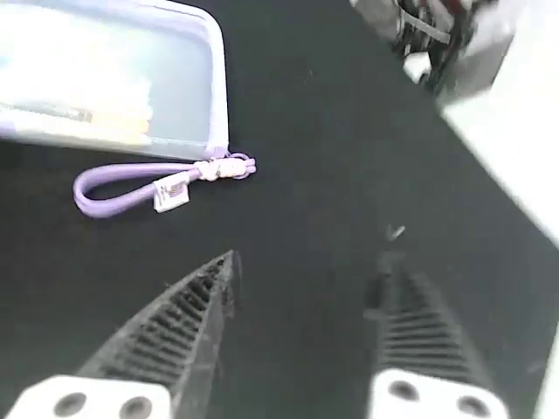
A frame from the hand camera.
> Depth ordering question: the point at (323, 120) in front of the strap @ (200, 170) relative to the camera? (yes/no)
no
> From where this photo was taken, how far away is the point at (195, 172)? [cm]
Its depth is about 32.4 centimetres.
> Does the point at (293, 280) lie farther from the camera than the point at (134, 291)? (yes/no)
yes
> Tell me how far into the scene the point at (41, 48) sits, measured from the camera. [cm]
It's roughly 29.3 centimetres from the lens.
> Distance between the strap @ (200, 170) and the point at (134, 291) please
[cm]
The distance is about 10.8 centimetres.
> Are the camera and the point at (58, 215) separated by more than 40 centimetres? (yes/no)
no
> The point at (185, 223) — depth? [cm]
Around 32.3 centimetres.
